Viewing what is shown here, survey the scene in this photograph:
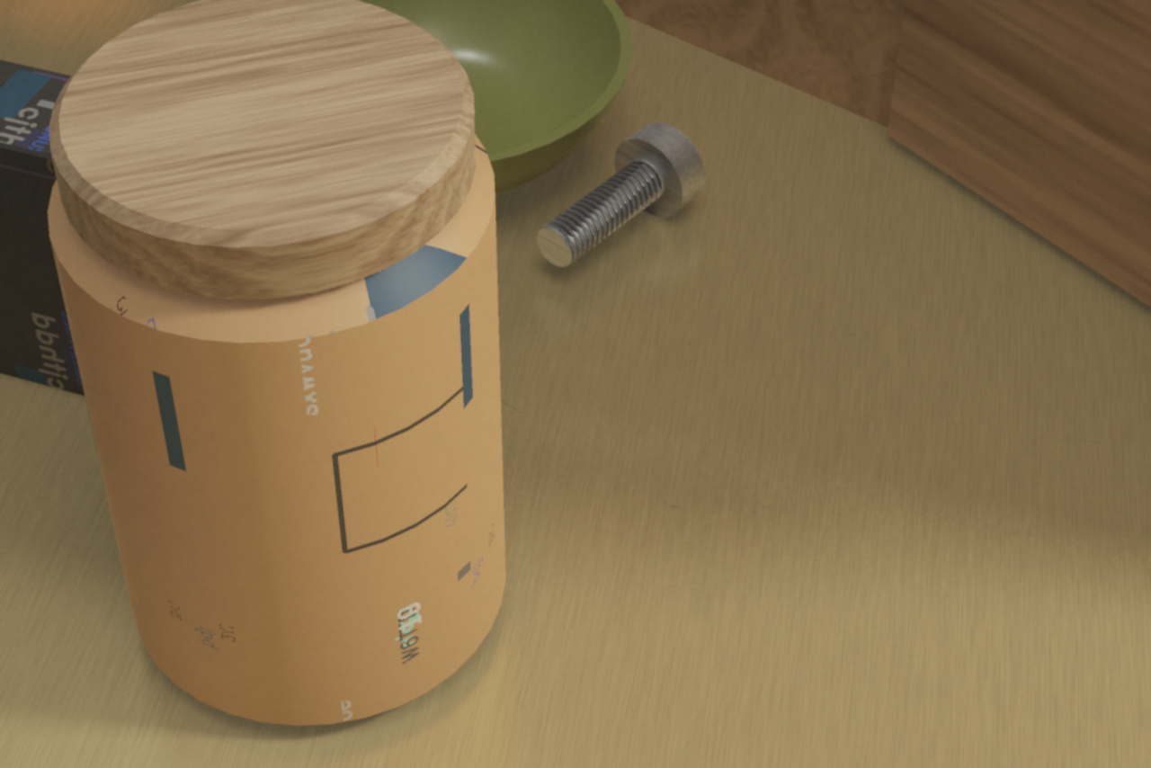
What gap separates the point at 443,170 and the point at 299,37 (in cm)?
4.6

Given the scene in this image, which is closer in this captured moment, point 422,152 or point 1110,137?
point 422,152

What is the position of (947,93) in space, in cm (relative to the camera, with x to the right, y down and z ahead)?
(9.6, -7.5, 54.0)

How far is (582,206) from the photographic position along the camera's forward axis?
52.2 centimetres

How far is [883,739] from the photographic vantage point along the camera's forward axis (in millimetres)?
424

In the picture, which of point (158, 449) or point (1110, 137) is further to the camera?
point (1110, 137)

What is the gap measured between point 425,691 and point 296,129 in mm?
127

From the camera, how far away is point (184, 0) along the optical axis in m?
0.62

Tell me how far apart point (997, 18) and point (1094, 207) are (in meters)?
0.05

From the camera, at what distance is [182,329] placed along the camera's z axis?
1.142 ft

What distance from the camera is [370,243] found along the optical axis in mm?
344

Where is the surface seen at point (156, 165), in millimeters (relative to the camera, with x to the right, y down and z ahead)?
(-70, -36, 349)

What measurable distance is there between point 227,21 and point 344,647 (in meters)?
0.12

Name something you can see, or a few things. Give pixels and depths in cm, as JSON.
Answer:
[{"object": "bolt", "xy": [637, 186], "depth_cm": 53.0}]

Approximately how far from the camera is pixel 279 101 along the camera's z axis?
362 mm

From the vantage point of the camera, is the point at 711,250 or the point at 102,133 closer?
the point at 102,133

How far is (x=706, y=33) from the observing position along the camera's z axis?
59.6 cm

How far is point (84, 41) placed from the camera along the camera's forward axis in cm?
60.2
